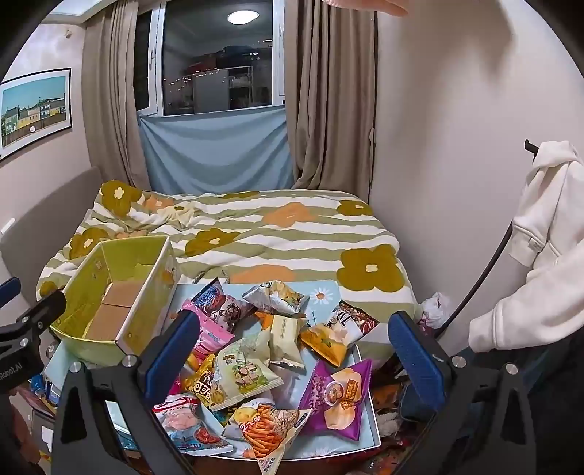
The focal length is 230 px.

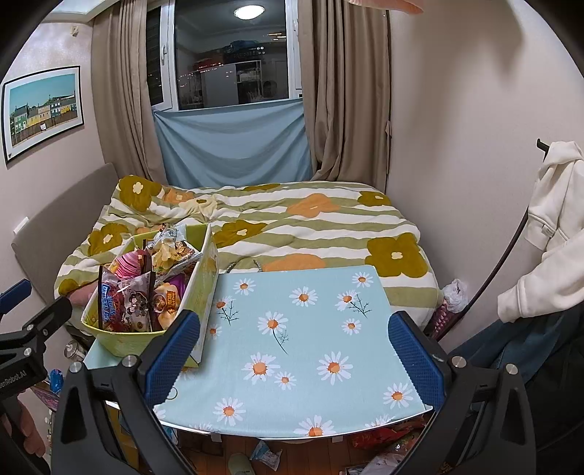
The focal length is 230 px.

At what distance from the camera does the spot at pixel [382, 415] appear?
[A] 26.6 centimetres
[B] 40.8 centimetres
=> [A] 26.6 centimetres
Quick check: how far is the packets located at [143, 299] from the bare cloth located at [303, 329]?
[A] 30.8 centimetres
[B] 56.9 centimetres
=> [A] 30.8 centimetres
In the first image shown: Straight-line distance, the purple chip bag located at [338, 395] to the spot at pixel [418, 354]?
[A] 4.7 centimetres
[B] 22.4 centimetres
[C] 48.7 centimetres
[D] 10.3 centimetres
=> [B] 22.4 centimetres
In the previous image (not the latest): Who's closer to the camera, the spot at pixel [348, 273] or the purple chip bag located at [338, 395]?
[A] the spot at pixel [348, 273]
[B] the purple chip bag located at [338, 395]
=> [B] the purple chip bag located at [338, 395]
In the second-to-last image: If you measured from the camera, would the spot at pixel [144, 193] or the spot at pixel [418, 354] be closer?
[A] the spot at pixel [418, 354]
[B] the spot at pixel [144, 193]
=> [A] the spot at pixel [418, 354]
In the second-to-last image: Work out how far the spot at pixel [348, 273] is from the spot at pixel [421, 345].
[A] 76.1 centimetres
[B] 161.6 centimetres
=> [A] 76.1 centimetres
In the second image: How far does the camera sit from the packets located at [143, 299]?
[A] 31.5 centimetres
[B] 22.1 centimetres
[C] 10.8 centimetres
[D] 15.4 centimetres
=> [A] 31.5 centimetres
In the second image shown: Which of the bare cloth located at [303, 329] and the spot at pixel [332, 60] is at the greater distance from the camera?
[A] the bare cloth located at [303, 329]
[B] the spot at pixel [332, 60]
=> [B] the spot at pixel [332, 60]
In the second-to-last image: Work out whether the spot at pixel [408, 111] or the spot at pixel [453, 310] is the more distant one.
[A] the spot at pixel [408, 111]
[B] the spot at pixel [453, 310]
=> [A] the spot at pixel [408, 111]
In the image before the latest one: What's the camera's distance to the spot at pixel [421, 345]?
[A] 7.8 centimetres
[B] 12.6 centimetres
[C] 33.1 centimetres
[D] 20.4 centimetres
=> [A] 7.8 centimetres
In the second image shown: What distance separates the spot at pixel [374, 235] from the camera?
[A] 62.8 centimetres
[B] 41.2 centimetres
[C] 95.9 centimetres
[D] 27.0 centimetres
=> [C] 95.9 centimetres
